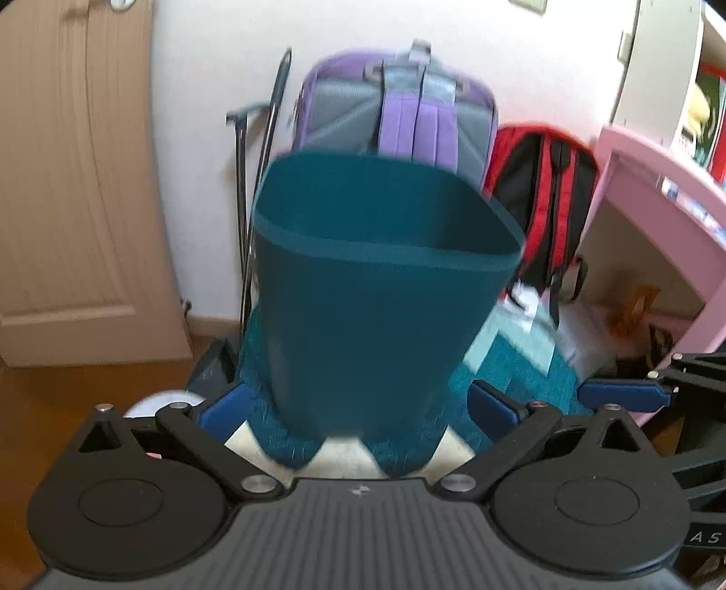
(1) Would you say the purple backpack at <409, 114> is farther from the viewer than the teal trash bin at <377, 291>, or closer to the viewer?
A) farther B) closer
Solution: A
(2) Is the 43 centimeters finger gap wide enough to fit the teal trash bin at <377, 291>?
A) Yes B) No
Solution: A
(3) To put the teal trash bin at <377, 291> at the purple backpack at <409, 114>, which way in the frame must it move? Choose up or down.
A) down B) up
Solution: B
